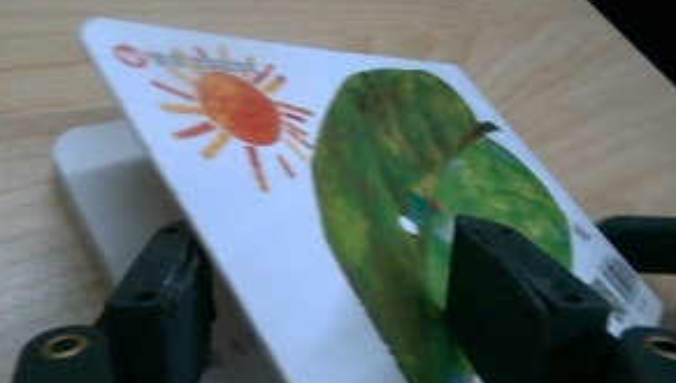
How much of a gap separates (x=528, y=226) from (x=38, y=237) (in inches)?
5.66

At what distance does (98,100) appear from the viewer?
144 millimetres

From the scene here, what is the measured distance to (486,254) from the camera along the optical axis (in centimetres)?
8.7

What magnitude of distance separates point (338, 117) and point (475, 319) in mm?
63

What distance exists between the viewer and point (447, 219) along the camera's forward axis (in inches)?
5.57

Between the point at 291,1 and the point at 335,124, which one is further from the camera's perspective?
the point at 291,1

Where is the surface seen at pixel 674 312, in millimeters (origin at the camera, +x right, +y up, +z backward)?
(151, -55, -241)

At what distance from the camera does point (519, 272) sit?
79 mm

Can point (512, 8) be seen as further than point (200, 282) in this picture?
Yes

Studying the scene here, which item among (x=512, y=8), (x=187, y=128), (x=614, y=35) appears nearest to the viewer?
(x=187, y=128)

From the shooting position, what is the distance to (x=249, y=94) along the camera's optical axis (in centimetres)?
10.8

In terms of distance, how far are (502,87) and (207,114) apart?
0.752 ft

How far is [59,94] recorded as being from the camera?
13.8 cm

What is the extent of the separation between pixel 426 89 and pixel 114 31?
0.122 metres

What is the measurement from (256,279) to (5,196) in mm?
77

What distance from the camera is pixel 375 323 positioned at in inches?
3.51

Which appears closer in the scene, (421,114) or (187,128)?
(187,128)

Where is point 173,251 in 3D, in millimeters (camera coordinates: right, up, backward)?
(-27, -10, -79)

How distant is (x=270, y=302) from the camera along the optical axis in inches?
3.06

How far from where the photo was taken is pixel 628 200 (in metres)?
0.286

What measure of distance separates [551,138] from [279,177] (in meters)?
0.225

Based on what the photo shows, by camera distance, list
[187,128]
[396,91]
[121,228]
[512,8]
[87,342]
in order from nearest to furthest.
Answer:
[87,342]
[187,128]
[121,228]
[396,91]
[512,8]

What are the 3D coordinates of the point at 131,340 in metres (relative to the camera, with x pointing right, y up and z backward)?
(-0.028, -0.020, -0.064)
